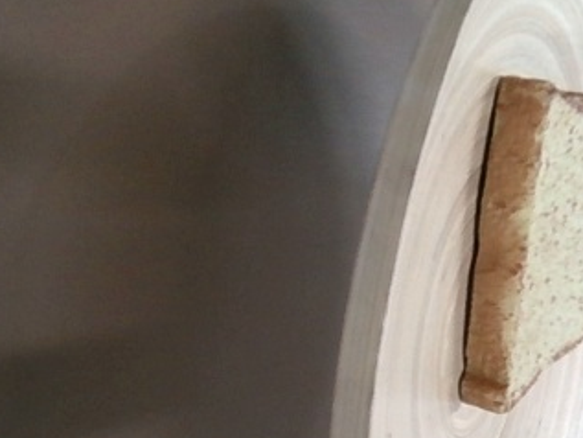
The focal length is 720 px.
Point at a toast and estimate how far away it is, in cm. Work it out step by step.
Pixel: (563, 234)
Endpoints: (527, 390), (578, 92)
Span in the image = √((578 - 527)² + (390 - 92)²) = 302 px
True span ≈ 10.9 cm
Depth = focal length × true span / span in the image = 720 × 10.9 / 302 = 26.0 cm
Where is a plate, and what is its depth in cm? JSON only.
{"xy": [434, 302], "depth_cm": 22.3}
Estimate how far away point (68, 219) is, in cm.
22.9
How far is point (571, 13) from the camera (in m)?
0.264
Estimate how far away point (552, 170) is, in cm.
24.4
